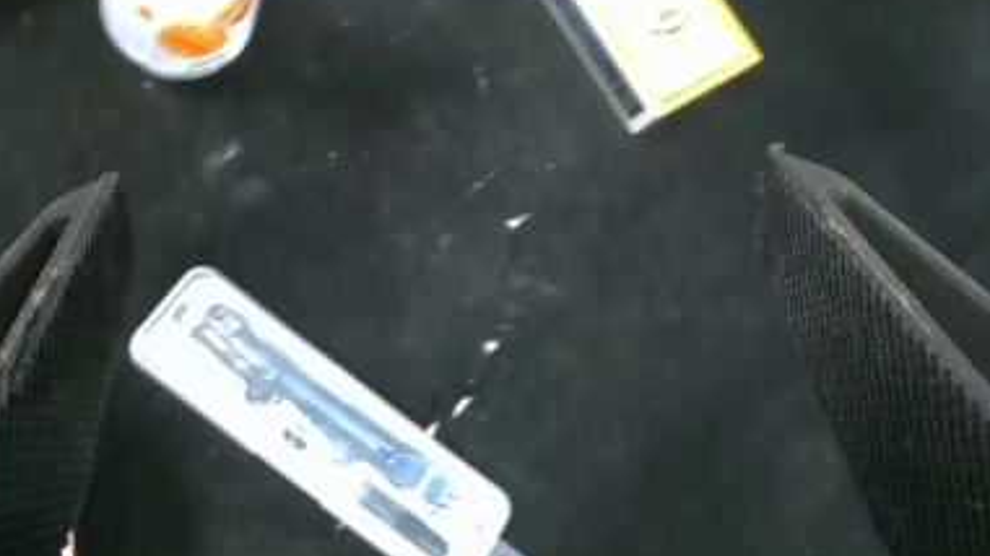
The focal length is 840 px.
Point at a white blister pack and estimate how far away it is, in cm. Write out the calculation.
Pixel: (219, 352)
Edges: (307, 490), (378, 397)
Apparent size = √((378 - 307)² + (490 - 397)²) = 117 px
True size ≈ 3.5 cm
Distance from the camera = focal length · true size / apparent size = 840 · 3.5 / 117 = 25.1 cm
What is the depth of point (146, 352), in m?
0.25
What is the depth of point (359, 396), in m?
0.26
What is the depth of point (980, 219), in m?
0.37
